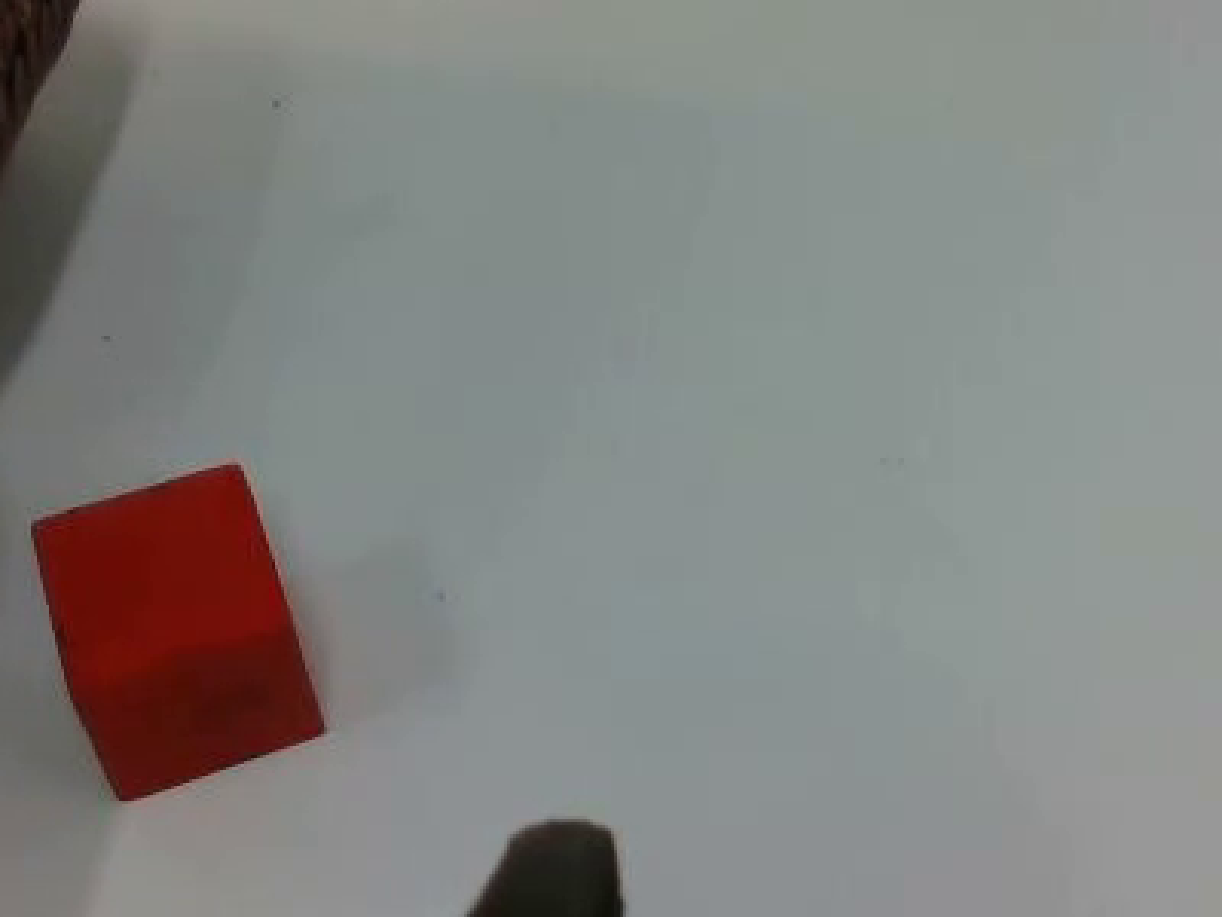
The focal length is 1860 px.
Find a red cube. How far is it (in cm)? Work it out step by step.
Location: (178, 631)
Endpoints: (127, 492), (220, 770)
Apparent span = sqrt((220 - 127)^2 + (770 - 492)^2) = 293 px
Physical span ≈ 6.7 cm
Depth = focal length * physical span / apparent span = 1860 * 6.7 / 293 = 42.5 cm
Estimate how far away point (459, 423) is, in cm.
49.9
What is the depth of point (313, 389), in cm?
50.7
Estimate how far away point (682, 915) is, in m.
0.407
